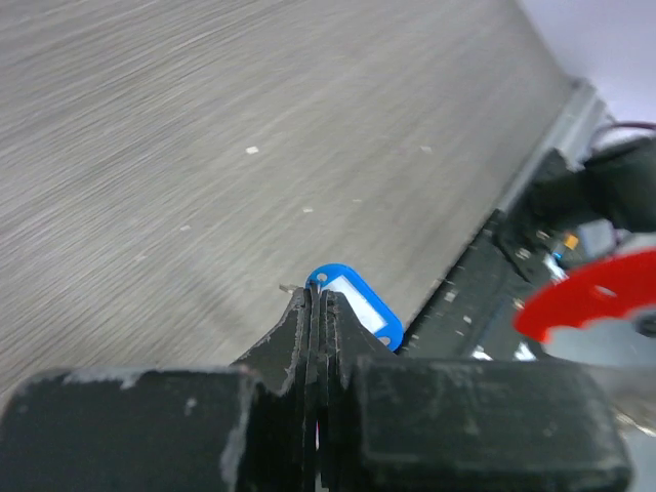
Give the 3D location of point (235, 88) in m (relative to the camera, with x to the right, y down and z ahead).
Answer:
(-0.072, -0.123, 0.308)

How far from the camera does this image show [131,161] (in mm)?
257

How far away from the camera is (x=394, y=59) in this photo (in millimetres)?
410

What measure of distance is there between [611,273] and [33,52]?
34.8cm

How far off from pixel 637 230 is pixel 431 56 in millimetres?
270

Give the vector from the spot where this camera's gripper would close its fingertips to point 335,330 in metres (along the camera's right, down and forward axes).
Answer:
(0.005, 0.002, -0.051)

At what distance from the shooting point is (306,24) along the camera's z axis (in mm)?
361

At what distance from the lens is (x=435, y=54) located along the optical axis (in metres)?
0.45

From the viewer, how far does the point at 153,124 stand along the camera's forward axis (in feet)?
0.88

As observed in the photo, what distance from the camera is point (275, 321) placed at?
0.922 ft

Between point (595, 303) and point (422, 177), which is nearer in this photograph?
point (595, 303)

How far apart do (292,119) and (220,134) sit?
0.212ft

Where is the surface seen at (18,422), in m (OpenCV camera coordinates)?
(-0.024, 0.014, 0.031)

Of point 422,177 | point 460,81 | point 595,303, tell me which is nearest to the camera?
point 595,303

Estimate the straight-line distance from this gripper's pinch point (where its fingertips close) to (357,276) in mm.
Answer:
16

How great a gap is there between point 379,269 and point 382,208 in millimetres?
55

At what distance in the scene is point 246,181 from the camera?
29.4cm

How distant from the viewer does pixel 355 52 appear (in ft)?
1.26

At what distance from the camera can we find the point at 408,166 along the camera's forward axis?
0.38m

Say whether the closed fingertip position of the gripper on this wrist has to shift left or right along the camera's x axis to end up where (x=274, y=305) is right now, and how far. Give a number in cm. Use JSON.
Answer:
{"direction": "left", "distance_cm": 3.5}

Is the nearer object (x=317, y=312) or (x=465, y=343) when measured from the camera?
(x=317, y=312)

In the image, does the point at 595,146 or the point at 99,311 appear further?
the point at 595,146

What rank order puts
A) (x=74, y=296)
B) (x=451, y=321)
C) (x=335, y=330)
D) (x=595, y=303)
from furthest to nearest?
(x=451, y=321), (x=74, y=296), (x=595, y=303), (x=335, y=330)

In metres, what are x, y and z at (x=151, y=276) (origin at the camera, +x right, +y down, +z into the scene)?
(-0.110, 0.017, 0.248)

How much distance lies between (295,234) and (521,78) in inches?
16.63

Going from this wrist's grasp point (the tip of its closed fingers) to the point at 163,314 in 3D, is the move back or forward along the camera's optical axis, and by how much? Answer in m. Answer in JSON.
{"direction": "forward", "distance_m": 0.097}

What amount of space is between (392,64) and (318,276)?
1.086 ft
